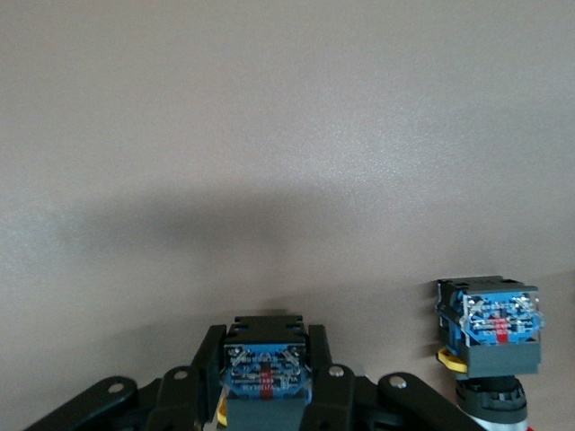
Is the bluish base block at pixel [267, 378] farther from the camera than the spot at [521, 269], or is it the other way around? My answer is the spot at [521, 269].
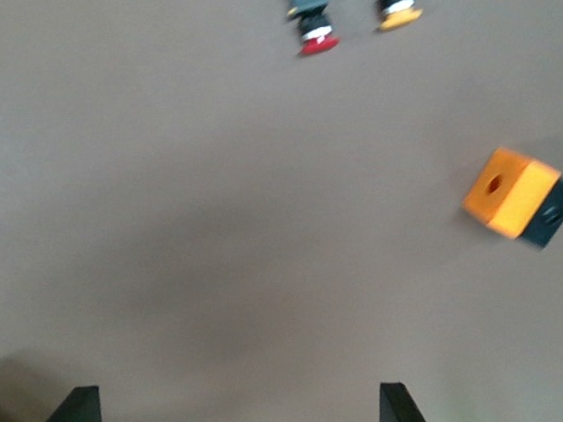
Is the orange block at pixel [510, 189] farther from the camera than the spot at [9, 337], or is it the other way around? My answer is the spot at [9, 337].
